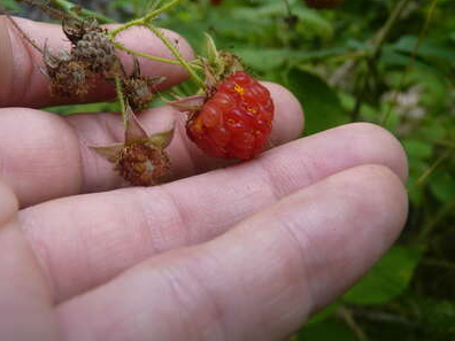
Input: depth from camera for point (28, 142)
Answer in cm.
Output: 12.8 centimetres.
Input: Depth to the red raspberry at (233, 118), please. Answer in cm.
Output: 12.5 centimetres.
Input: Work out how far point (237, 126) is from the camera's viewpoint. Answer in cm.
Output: 12.5 centimetres.
